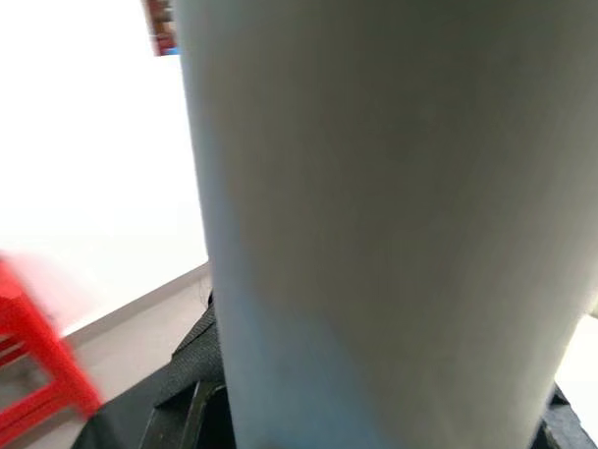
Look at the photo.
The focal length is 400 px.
Operator: Find the distance between the point at x=447, y=293 and the camera. In cm, please.
Robot: 5.1 centimetres
Operator: Quick one: depth of the leg at x=381, y=214 in cm?
Robot: 4.9 centimetres
Operator: Straight-line distance, the leg at x=381, y=214 to the point at x=525, y=384 in cm?
Robot: 3.5 centimetres
Operator: Compute the depth of the point at x=392, y=97 in camera coordinates. In cm, please.
Robot: 4.6 centimetres
